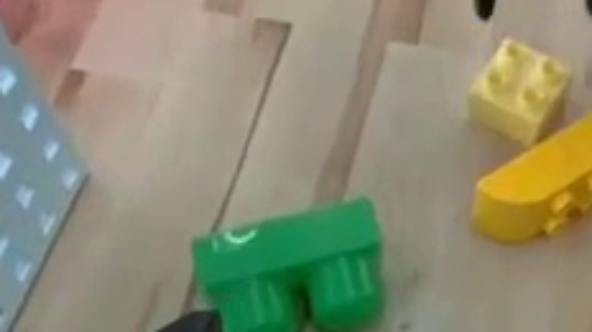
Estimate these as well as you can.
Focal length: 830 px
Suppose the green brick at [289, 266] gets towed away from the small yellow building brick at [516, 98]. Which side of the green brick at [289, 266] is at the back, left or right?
right
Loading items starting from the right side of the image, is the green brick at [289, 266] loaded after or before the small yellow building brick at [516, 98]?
after
